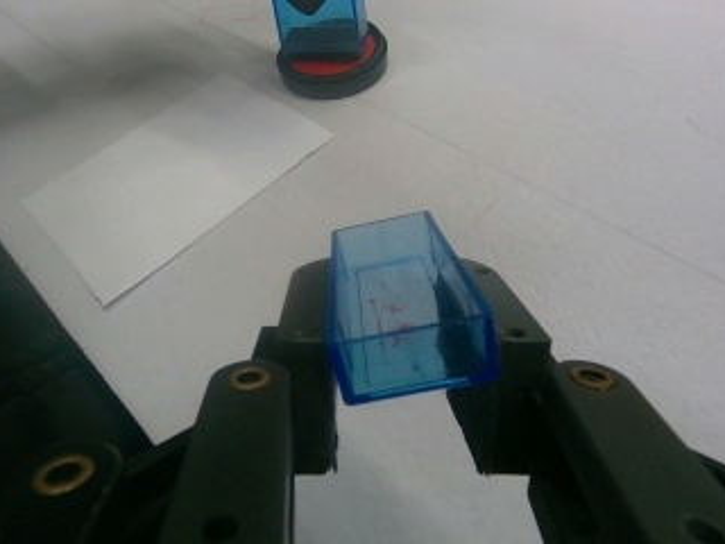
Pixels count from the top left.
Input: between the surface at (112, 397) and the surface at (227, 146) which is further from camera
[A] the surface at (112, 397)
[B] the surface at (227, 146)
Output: B
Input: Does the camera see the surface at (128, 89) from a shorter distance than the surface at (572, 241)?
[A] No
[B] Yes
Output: A
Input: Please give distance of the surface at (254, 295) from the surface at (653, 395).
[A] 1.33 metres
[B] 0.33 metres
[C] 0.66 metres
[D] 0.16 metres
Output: D
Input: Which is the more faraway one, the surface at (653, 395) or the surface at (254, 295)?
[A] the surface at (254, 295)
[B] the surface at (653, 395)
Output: A
